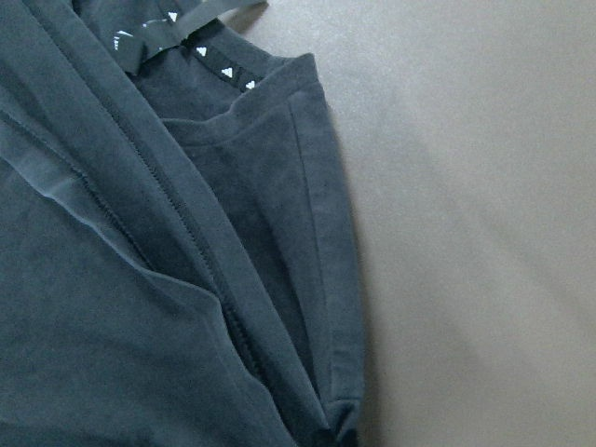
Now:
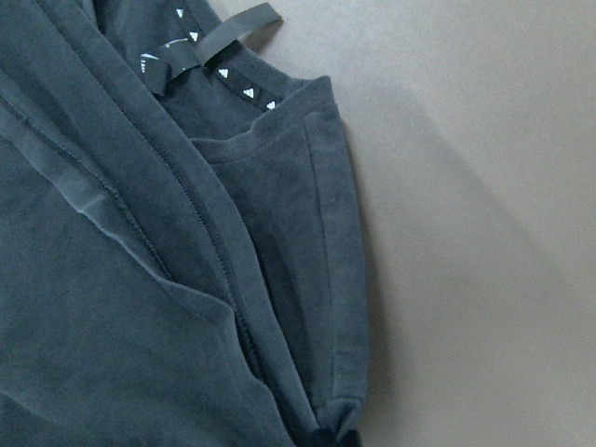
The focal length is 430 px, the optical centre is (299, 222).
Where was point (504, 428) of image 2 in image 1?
out of view
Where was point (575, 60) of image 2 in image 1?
out of view
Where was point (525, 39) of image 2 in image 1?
out of view
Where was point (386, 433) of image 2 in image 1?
out of view
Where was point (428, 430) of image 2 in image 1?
out of view
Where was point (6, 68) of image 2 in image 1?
out of view
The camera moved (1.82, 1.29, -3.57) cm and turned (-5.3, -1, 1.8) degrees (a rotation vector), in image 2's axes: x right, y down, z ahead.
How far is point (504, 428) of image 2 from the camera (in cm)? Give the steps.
Match in image 1: out of view, so can't triangulate
Depth by eye: about 20.1 cm
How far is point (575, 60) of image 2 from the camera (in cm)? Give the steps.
Match in image 1: out of view, so can't triangulate
Depth by eye: about 20.8 cm
